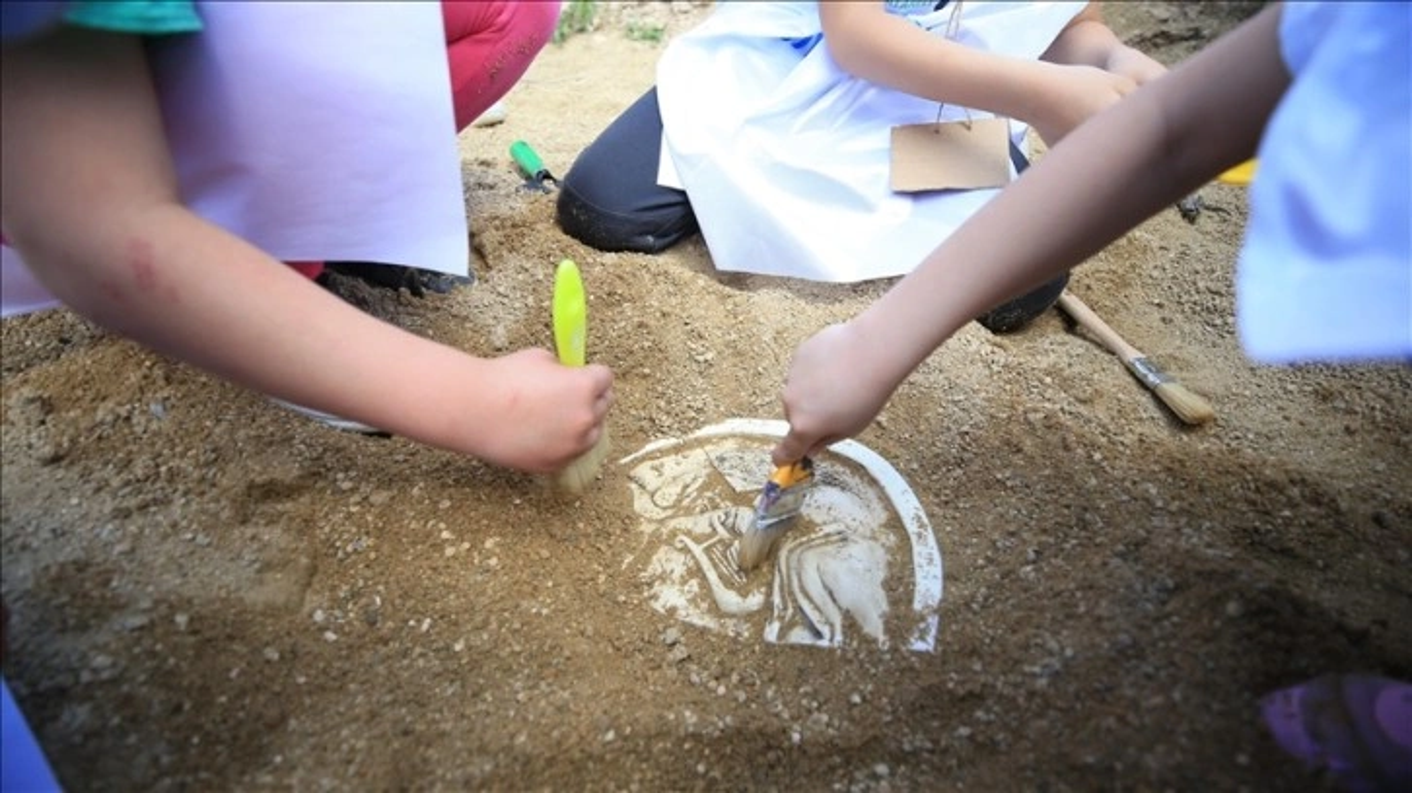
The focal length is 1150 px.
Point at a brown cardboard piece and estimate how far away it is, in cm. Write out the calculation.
Pixel: (950, 156)
Endpoints: (891, 164), (1008, 150)
Size in the image = √((1008 − 891)² + (164 − 150)²) = 118 px
True size ≈ 11.5 cm
Depth = focal length × true size / size in the image = 1150 × 11.5 / 118 = 112.1 cm
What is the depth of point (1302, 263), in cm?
58.0
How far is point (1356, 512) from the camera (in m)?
0.860
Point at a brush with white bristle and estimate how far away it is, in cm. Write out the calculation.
Pixel: (1140, 364)
Endpoints: (1060, 296), (1208, 420)
Size in the image = √((1208 − 1060)² + (420 − 296)²) = 193 px
True size ≈ 17.0 cm
Depth = focal length × true size / size in the image = 1150 × 17.0 / 193 = 101.3 cm
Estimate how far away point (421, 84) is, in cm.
73.6
